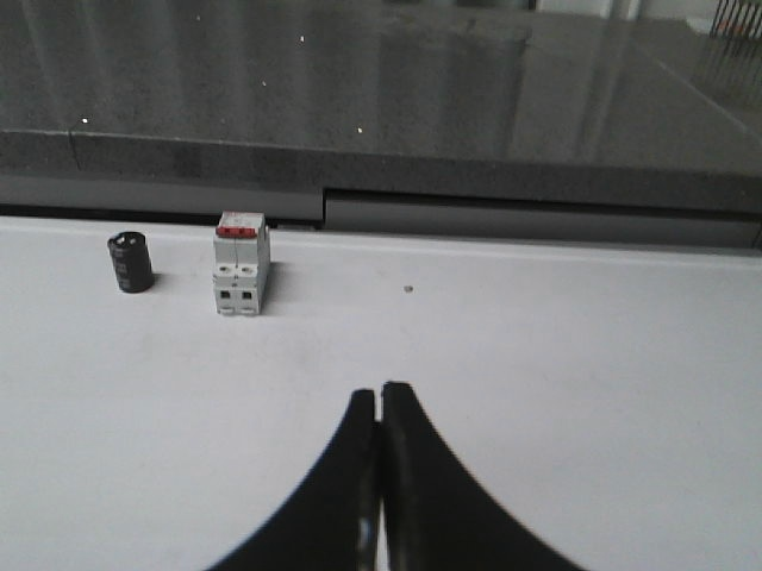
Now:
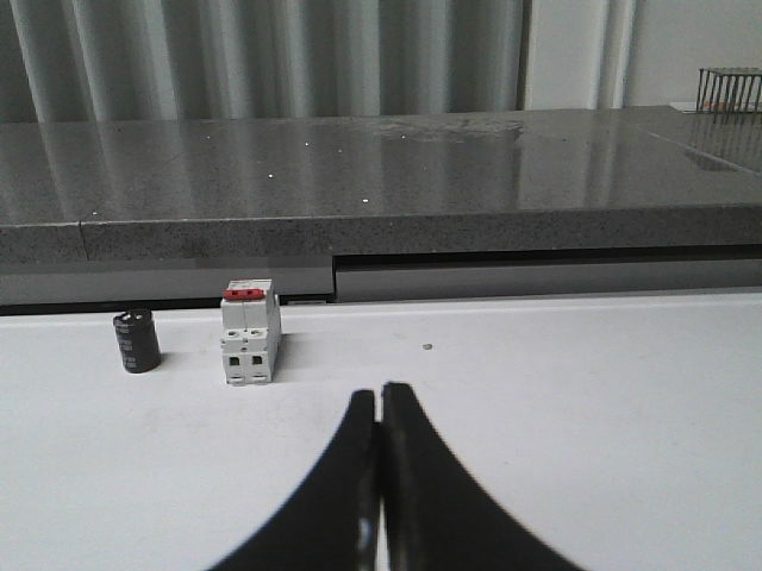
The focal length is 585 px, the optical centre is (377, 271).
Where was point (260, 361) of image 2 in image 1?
[249, 296]
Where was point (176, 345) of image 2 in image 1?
[168, 265]
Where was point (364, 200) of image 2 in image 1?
[359, 129]
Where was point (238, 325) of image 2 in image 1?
[230, 260]
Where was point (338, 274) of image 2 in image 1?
[328, 203]
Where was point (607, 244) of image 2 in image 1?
[592, 199]
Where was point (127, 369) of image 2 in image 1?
[122, 289]
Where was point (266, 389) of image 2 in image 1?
[254, 322]
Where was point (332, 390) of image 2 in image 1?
[317, 329]
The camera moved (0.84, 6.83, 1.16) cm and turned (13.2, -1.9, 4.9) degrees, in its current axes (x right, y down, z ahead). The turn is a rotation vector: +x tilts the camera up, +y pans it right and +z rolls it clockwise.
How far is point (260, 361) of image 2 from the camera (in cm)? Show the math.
Match in image 1: (249, 296)
Lens distortion: small
With the camera's turn undone = (249, 296) rotated by (-13.2, 1.9, -4.9) degrees = (273, 445)
Disparity in y = 445 - 361 = 84 px
Pixels from centre = 445 - 271 = 174 px
Depth = (focal length · move down - pixels from centre · move ahead) / disparity = (585 · 6.83 - 174 · 1.16) / 84 = (3995.55 - 201.84) / 84 = 3793.71 / 84 = 45.2 cm
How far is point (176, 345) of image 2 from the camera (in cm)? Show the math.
Match in image 1: (168, 265)
Lens distortion: small
With the camera's turn undone = (168, 265) rotated by (-13.2, 1.9, -4.9) degrees = (190, 419)
Disparity in y = 419 - 345 = 74 px
Pixels from centre = 419 - 271 = 148 px
Depth = (focal length · move down - pixels from centre · move ahead) / disparity = (585 · 6.83 - 148 · 1.16) / 74 = (3995.55 - 171.68) / 74 = 3823.87 / 74 = 51.7 cm
